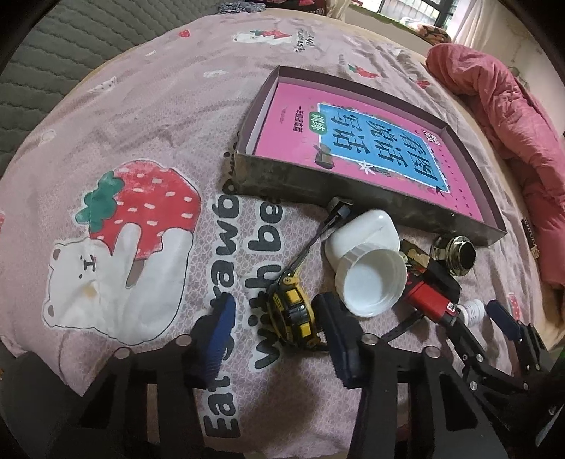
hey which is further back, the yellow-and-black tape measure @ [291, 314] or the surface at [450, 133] the surface at [450, 133]
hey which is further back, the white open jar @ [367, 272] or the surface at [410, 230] the surface at [410, 230]
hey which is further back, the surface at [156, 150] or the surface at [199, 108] the surface at [199, 108]
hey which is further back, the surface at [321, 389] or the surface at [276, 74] the surface at [276, 74]
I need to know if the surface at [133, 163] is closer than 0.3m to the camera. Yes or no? yes
